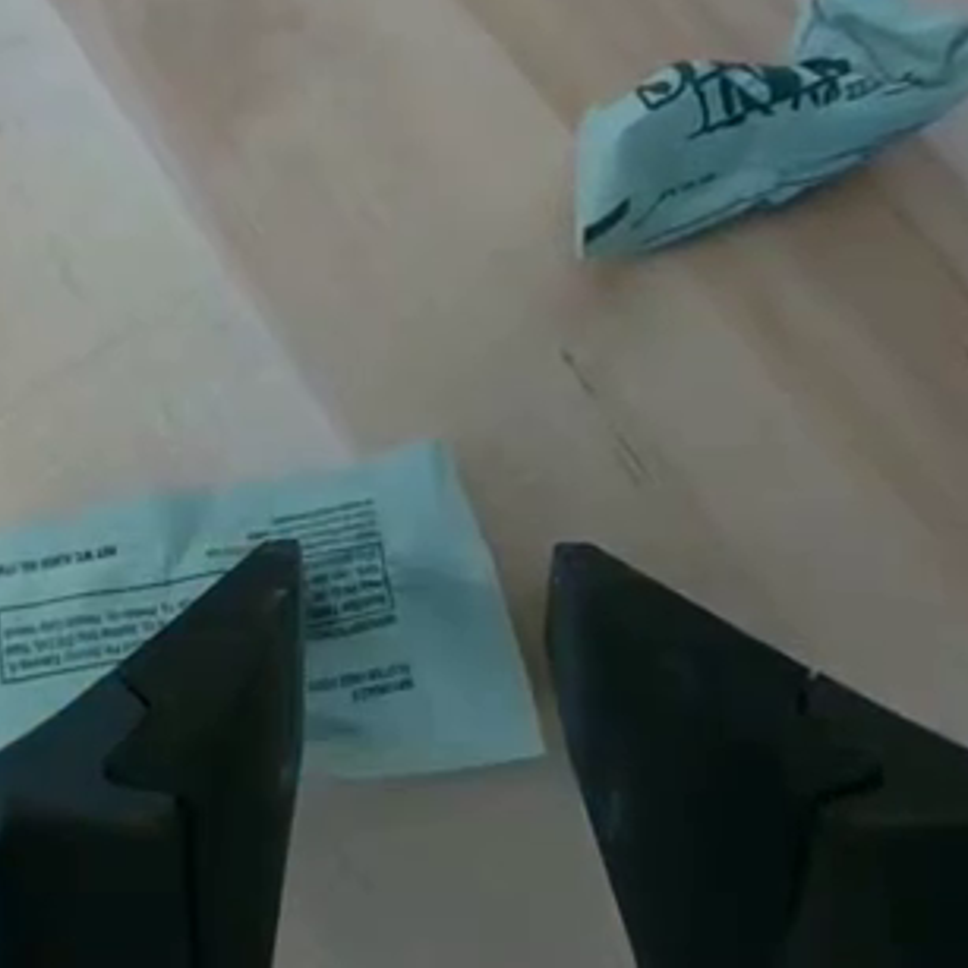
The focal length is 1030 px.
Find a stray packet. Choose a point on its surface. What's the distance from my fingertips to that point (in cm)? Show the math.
Where the fingertips would meet: at (431, 589), depth ≈ 11.0 cm
Stray packet: at (729, 134), depth ≈ 11.0 cm
Ahead = object depth - fingertip depth = 11.0 - 11.0 = 0.0 cm
Right of the fingertips ≈ 3.2 cm
Down from the fingertips ≈ -4.9 cm
Distance = √(ahead² + right² + down²) = √(0.0² + 3.2² + (-4.9)²) = 5.9 cm
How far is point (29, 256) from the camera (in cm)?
12.3
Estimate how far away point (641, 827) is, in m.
0.08
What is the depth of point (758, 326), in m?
0.12
